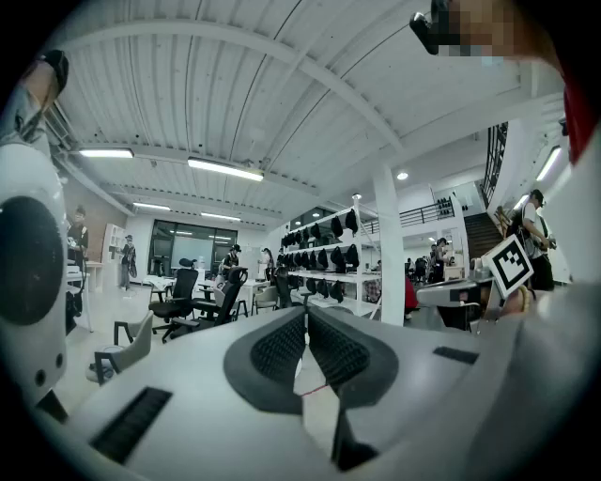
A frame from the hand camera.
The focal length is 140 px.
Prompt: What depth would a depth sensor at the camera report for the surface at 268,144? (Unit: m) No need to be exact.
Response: 1.9

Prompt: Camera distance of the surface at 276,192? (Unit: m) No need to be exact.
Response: 3.3

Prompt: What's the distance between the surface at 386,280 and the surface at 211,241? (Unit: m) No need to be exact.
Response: 5.1

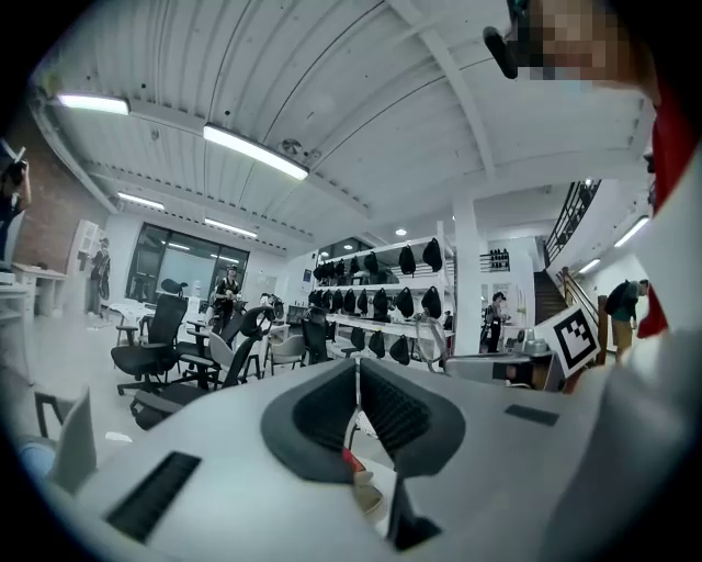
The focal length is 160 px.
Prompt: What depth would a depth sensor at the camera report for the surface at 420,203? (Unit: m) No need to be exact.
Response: 2.2

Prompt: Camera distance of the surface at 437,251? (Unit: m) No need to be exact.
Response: 1.3

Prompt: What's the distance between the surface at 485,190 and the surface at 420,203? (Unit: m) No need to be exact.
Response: 0.9

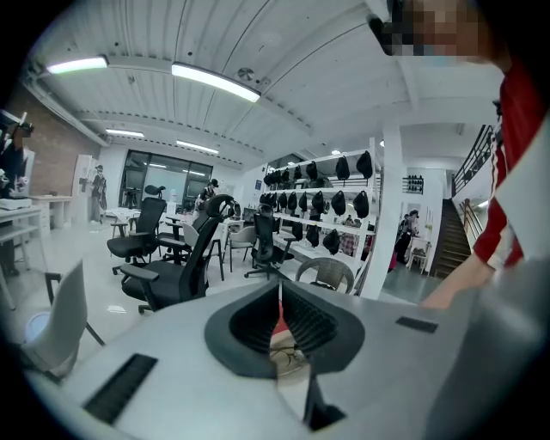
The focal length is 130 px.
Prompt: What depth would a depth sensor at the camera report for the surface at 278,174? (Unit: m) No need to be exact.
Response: 2.2

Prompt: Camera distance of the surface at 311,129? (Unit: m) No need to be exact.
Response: 2.3

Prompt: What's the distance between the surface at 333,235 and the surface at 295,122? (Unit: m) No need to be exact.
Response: 2.1

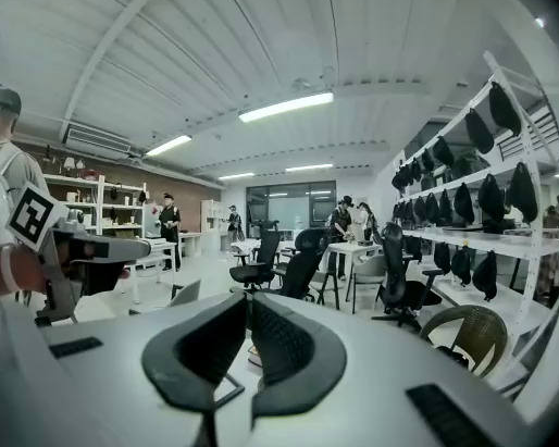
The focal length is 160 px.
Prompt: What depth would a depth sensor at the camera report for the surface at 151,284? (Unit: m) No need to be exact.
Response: 2.3

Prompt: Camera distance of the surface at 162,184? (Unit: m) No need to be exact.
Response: 3.8

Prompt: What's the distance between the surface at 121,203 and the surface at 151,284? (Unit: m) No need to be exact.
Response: 2.0

